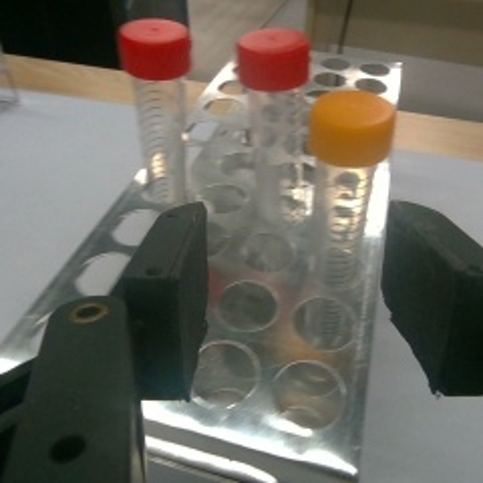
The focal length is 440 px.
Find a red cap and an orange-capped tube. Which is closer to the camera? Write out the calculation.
Red cap: at (153, 41), depth ≈ 12.4 cm
Orange-capped tube: at (353, 115), depth ≈ 10.3 cm
Comparison: 10.3 < 12.4
Closer to the camera: orange-capped tube
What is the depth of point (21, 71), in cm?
44.7
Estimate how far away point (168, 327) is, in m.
0.08
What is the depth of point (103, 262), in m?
0.14
